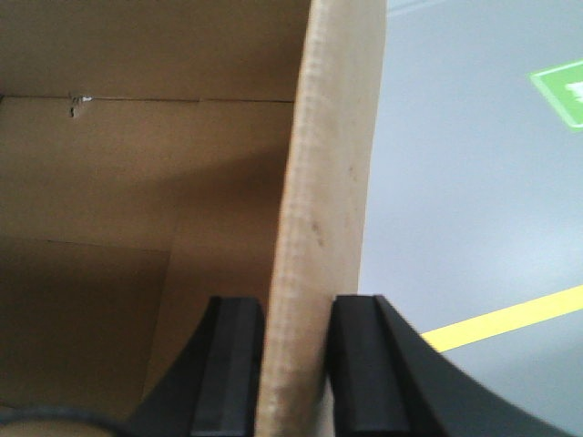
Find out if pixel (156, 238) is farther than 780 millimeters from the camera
No
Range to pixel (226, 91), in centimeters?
35.2 centimeters
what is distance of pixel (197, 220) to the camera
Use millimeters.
366 millimeters
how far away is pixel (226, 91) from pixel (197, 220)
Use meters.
0.106 meters
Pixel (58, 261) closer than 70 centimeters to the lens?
Yes
